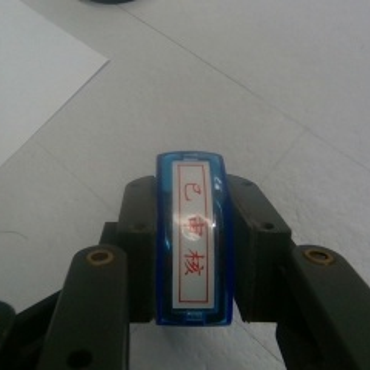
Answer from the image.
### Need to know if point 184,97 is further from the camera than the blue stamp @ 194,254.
yep

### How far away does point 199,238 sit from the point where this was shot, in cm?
8.3 cm

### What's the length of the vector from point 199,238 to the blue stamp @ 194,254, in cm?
0.4 cm

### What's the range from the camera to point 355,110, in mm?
171 mm

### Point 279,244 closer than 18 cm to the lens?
yep

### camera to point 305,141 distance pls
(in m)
0.166 m

